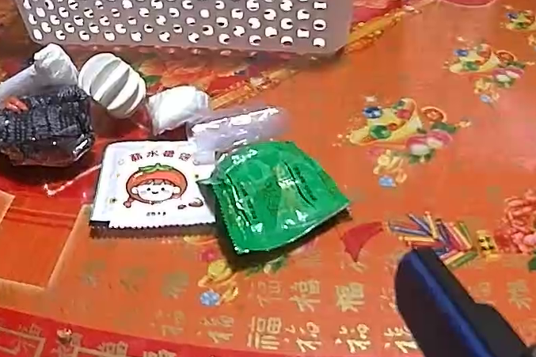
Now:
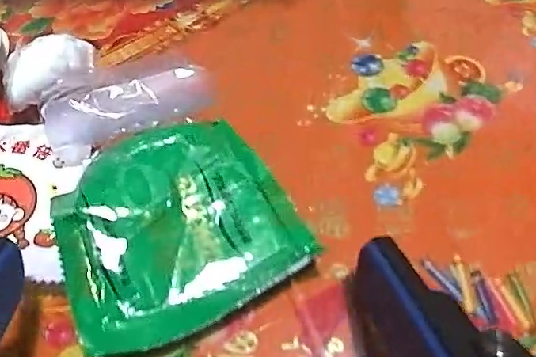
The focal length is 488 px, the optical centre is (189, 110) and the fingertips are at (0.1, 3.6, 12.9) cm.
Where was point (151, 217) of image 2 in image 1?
[263, 186]
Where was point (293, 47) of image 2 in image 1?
[326, 100]
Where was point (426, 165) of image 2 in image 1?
[408, 166]
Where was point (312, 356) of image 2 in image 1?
[352, 258]
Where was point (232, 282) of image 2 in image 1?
[309, 219]
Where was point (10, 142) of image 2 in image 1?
[160, 151]
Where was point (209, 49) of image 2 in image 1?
[276, 100]
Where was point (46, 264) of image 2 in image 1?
[201, 215]
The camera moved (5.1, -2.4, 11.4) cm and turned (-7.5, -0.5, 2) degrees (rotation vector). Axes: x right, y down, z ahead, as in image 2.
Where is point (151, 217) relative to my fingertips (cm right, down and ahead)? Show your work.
Same point in image 1: (263, 186)
Lens distortion: small
Without the rotation = (263, 186) rotated by (7.5, 0.5, -2) degrees = (268, 119)
Disparity in x = 268 - 151 = 117 px
Pixels from centre = 268 - 189 = 79 px
Depth = (focal length * move right - pixels from centre * move ahead) / disparity = (488 * 5.1 - 79 * 11.4) / 117 = (2488.8 - 900.6) / 117 = 1588.2 / 117 = 13.6 cm
Right of the camera = (x - centre x) * depth / focal length = (151 - 189) * 13.6 / 488 = -1.1 cm
Down from the camera = (y - centre y) * depth / focal length = (217 - 110) * 13.6 / 488 = 3.0 cm
From the fingertips = (right, down, depth) - fingertips = (-1.1, 3.0, 13.6) - (0.1, 3.6, 12.9) = (-1.2, -0.6, 0.7) cm
Between the fingers? maybe
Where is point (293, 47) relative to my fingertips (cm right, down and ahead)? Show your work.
Same point in image 1: (326, 100)
Lens distortion: too large to triangulate
Depth ~ 20.3 cm
Right of the camera = (x - centre x) * depth / focal length = (293 - 189) * 20.3 / 488 = 4.3 cm
Down from the camera = (y - centre y) * depth / focal length = (47 - 110) * 20.3 / 488 = -2.6 cm
From the fingertips = (right, down, depth) - fingertips = (4.3, -2.6, 20.3) - (0.1, 3.6, 12.9) = (4.2, -6.2, 7.4) cm
Between the fingers? no
